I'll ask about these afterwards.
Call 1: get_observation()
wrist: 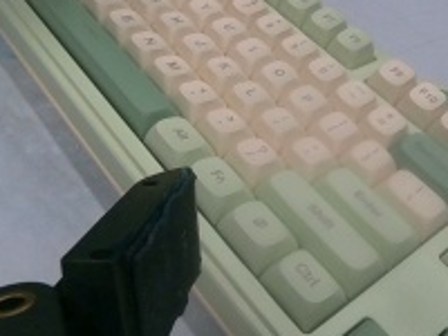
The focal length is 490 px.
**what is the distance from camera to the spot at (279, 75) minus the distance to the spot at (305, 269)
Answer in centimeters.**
6.4 centimetres

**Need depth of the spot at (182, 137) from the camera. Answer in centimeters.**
18.2 centimetres

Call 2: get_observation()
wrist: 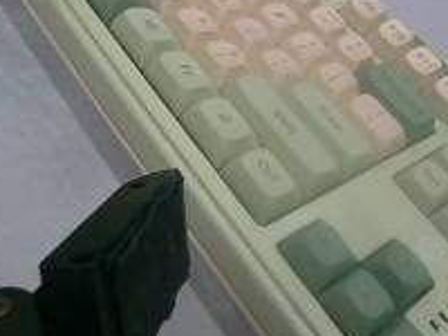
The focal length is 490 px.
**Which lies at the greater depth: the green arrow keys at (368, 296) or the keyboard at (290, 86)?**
The keyboard

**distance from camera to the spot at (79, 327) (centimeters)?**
7.0 centimetres

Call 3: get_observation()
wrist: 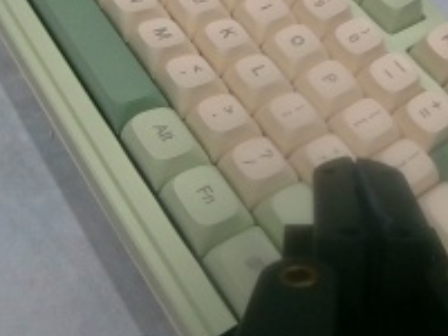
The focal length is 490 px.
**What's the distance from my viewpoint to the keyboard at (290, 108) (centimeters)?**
15.0 centimetres

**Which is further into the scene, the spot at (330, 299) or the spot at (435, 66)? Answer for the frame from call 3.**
The spot at (435, 66)

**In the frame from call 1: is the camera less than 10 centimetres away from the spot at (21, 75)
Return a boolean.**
False

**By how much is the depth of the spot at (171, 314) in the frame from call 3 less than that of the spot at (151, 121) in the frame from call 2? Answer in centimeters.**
3.2 centimetres

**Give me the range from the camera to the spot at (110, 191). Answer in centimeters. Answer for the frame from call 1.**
19.8 centimetres

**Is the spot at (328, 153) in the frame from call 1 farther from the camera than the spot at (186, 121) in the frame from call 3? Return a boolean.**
True

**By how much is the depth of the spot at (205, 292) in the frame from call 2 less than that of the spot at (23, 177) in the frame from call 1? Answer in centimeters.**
4.5 centimetres

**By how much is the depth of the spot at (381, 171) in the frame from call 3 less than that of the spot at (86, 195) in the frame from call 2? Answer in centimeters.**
7.1 centimetres

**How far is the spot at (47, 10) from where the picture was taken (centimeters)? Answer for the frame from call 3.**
17.3 centimetres

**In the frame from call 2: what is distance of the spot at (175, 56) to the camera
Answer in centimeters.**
17.4 centimetres

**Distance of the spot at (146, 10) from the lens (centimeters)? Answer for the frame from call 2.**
18.6 centimetres

